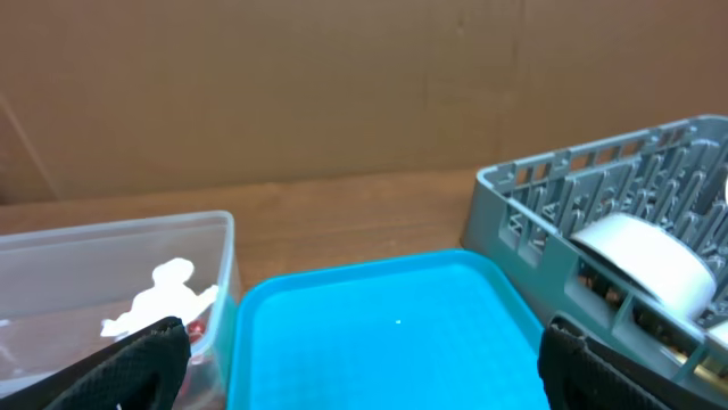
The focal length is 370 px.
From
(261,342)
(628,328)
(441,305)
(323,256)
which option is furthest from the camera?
(323,256)

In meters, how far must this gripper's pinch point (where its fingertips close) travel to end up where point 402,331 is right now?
0.31

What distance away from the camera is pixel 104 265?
15.81 inches

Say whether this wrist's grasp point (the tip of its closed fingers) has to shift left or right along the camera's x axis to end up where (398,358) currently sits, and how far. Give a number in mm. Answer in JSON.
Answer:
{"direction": "right", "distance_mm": 33}

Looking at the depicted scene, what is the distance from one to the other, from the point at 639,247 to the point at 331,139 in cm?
46.2

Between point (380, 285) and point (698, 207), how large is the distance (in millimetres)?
469

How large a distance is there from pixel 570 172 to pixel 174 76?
1.995ft

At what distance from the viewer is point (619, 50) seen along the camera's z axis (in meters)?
0.61

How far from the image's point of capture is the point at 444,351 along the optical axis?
1.185ft

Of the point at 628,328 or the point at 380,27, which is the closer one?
the point at 628,328

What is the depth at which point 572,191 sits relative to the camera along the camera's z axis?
522 mm

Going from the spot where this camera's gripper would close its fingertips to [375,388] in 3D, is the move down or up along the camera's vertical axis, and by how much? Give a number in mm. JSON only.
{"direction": "down", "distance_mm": 131}

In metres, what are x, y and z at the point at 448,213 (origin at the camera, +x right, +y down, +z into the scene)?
(0.128, 0.011, 0.567)

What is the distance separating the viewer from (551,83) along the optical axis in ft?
2.05

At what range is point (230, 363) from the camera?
346 mm

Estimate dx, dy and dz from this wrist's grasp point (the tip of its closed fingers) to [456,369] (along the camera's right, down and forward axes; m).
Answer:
(0.087, 0.119, 0.249)

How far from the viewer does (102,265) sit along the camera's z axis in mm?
401

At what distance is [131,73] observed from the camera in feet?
1.77

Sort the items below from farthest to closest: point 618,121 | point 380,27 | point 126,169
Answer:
point 618,121
point 126,169
point 380,27

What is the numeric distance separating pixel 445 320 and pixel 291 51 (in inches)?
16.94

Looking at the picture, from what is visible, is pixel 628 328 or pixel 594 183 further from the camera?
pixel 594 183

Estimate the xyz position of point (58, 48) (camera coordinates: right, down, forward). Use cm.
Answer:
(-42.9, -22.1, 51.2)

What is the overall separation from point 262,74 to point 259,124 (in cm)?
8.1

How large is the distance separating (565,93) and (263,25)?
0.51 m

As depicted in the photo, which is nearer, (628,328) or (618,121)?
(628,328)

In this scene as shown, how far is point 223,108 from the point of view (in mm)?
583

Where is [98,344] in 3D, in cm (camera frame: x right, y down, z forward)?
(-27.6, 14.3, 37.9)
